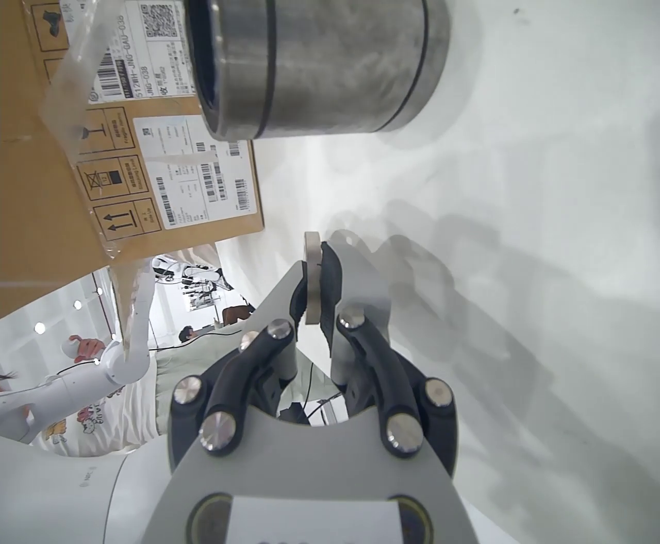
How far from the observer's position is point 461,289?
9.5 cm

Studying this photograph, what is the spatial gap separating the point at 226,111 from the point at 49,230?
0.22 metres

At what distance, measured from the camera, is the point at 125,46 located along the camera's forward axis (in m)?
0.18

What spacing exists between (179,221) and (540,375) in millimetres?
288

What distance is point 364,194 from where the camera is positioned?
5.10 inches

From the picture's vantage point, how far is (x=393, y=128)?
0.10 m

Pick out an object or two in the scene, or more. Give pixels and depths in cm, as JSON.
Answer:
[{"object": "thin flat metal disc", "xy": [311, 258], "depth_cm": 11.8}, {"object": "short metal cylinder", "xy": [319, 66], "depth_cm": 6.7}]

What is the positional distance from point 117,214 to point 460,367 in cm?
28.6

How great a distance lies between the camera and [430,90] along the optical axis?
0.08m

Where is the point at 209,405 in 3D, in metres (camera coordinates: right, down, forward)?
(-0.029, 0.037, 0.065)

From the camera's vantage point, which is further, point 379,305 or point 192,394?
point 379,305

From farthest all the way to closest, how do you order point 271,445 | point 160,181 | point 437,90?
point 160,181, point 437,90, point 271,445

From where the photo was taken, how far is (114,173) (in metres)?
0.21

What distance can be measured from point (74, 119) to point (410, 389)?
0.943 ft

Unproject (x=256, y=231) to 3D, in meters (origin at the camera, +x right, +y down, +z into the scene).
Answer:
(-0.076, -0.041, 0.295)

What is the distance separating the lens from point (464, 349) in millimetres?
102

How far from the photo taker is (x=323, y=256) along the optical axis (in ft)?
0.39

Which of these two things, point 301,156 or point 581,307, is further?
point 301,156
